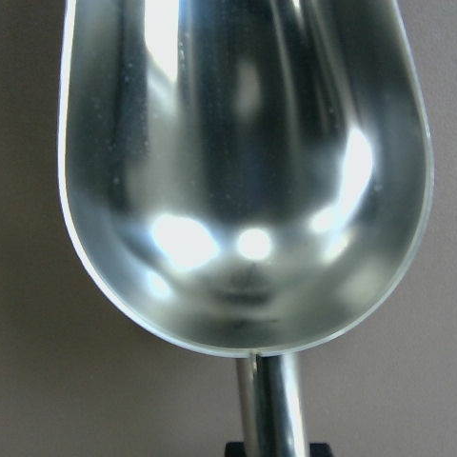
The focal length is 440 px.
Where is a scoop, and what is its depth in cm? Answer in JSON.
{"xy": [246, 166], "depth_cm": 14.3}
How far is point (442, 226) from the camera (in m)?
0.164
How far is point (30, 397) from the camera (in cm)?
16.6
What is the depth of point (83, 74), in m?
0.127
